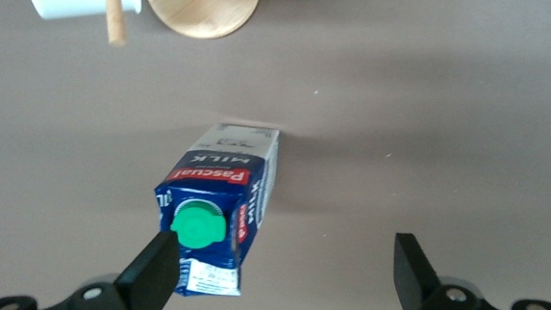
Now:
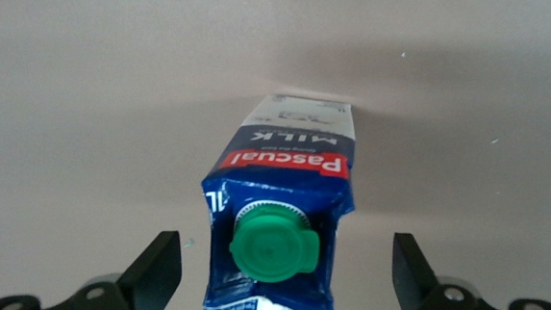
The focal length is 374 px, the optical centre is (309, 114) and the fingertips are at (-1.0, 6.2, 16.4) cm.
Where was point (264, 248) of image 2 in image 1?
[192, 227]
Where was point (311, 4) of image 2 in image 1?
[245, 56]
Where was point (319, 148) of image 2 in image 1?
[234, 166]
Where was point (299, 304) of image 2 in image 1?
[215, 261]
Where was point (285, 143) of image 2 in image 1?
[212, 163]
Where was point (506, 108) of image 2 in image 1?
[394, 130]
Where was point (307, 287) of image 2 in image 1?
[220, 251]
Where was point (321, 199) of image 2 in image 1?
[227, 197]
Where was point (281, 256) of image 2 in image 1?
[202, 232]
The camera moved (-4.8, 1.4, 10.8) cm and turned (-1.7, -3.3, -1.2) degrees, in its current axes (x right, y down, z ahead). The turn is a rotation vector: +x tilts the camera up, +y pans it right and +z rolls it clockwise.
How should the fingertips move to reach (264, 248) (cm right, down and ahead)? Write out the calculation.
In image 1: (192, 227)
Lens distortion: small
Without the rotation = (192, 227) rotated by (1.7, 3.3, 1.2) degrees = (214, 211)
Parallax in x = 214 - 264 = -50 px
Pixels from centre = 214 - 309 = -95 px
Depth = (focal length · move right - pixels from centre · move ahead) / parallax = (374 · (-4.8) - (-95) · 10.8) / (-50) = (-1795.2 - (-1026)) / (-50) = -769.2 / (-50) = 15.4 cm
Right of the camera = (x - centre x) · depth / focal length = (264 - 309) · 15.4 / 374 = -1.9 cm
Down from the camera = (y - centre y) · depth / focal length = (248 - 114) · 15.4 / 374 = 5.5 cm
From the fingertips = (right, down, depth) - fingertips = (-1.9, 5.5, 15.4) - (-1.0, 6.2, 16.4) = (-0.9, -0.7, -1.0) cm
Between the fingers? yes
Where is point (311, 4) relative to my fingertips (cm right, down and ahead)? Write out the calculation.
In image 1: (245, 56)
Lens distortion: small
Without the rotation = (245, 56) rotated by (1.7, 3.3, 1.2) degrees = (268, 44)
Parallax in x = 268 - 311 = -43 px
Pixels from centre = 268 - 309 = -41 px
Depth = (focal length · move right - pixels from centre · move ahead) / parallax = (374 · (-4.8) - (-41) · 10.8) / (-43) = (-1795.2 - (-442.8)) / (-43) = -1352.4 / (-43) = 31.5 cm
Right of the camera = (x - centre x) · depth / focal length = (311 - 309) · 31.5 / 374 = 0.2 cm
Down from the camera = (y - centre y) · depth / focal length = (4 - 114) · 31.5 / 374 = -9.3 cm
From the fingertips = (right, down, depth) - fingertips = (0.2, -9.3, 31.5) - (-1.0, 6.2, 16.4) = (1.2, -15.5, 15.1) cm
Between the fingers? no
